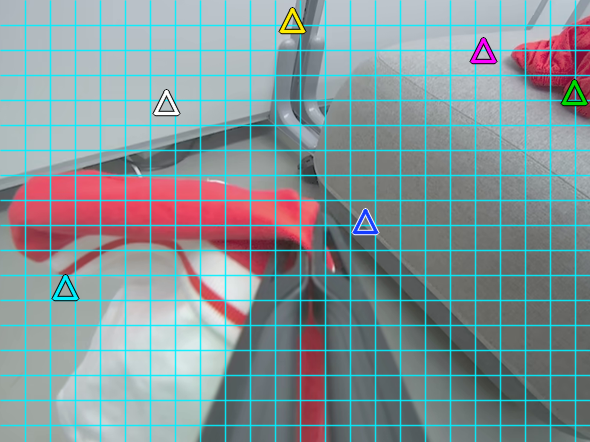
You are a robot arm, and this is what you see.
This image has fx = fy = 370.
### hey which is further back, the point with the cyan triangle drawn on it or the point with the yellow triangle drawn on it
the point with the yellow triangle drawn on it

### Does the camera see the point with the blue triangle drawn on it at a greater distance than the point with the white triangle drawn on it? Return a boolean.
false

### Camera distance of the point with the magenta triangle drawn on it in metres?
0.490 meters

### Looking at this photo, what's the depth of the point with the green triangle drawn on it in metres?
0.374 meters

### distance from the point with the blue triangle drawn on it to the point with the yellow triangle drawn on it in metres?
0.428 meters

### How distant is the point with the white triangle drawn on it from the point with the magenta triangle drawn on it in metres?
0.524 meters

